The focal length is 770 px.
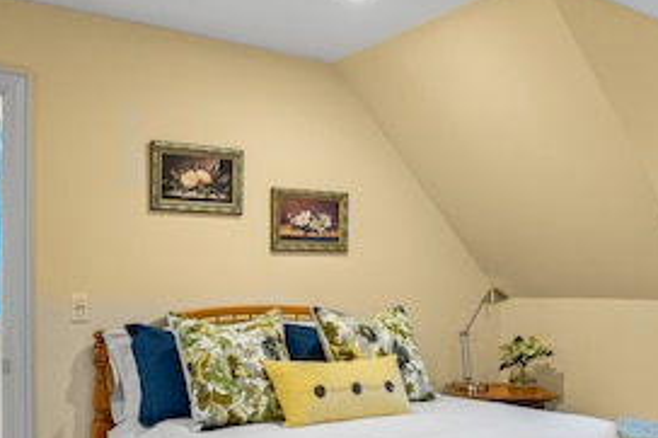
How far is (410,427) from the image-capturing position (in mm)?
2843

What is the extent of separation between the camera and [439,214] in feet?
15.1

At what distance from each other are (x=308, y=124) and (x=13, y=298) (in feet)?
5.46

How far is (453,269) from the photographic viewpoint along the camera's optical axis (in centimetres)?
463

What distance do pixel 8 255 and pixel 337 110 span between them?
1.80 metres

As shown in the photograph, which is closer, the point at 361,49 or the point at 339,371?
the point at 339,371

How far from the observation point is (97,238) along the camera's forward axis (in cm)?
347

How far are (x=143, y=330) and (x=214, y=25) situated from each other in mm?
1422

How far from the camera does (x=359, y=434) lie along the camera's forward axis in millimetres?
2727

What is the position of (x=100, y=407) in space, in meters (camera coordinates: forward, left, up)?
(3.36, 0.98, -0.82)

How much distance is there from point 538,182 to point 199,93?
1.73m

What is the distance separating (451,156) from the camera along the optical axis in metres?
4.16

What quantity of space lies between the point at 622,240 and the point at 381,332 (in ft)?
4.44

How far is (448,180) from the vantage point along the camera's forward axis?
4.33m

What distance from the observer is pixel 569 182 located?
12.3 feet

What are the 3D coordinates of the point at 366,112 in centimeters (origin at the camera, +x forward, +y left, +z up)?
(434, -22, 58)

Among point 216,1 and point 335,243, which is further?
point 335,243

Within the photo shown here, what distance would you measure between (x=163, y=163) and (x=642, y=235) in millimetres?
2326

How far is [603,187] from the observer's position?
364 centimetres

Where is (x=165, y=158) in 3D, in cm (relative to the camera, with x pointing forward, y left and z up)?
(365, 73, 27)

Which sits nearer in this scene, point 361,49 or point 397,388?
point 397,388
